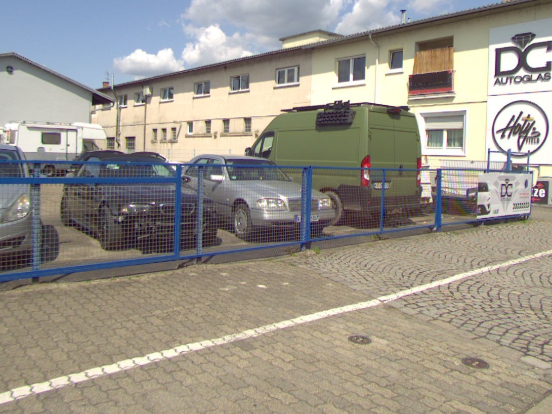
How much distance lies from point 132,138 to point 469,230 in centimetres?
3521

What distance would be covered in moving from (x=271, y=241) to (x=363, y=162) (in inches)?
111

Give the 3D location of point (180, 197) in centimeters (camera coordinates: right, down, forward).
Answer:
(-117, -11, 608)

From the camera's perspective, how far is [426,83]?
2138 cm

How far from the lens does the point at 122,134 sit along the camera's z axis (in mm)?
42531

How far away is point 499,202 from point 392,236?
4.10 metres

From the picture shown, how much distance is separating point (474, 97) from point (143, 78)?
26.4 metres

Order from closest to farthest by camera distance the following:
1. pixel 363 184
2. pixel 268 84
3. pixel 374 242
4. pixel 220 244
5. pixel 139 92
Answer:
pixel 220 244 < pixel 374 242 < pixel 363 184 < pixel 268 84 < pixel 139 92

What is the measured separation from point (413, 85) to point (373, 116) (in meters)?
12.6

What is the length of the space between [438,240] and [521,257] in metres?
1.53

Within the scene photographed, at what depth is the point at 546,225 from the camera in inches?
475

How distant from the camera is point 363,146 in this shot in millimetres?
10199

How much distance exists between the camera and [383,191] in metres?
10.6

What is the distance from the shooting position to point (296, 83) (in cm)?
2713

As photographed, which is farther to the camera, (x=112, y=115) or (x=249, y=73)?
(x=112, y=115)

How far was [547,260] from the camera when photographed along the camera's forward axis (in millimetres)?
7824

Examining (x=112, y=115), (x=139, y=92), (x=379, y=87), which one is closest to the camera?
(x=379, y=87)

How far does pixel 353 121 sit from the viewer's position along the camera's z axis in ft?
34.1

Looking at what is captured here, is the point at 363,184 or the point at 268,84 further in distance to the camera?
the point at 268,84

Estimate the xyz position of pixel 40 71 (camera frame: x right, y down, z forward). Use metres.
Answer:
(-15.34, -8.50, 31.48)

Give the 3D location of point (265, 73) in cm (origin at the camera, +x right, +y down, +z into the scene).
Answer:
(-63, -754, 2899)

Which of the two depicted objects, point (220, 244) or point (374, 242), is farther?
point (374, 242)

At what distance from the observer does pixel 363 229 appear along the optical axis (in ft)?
33.8
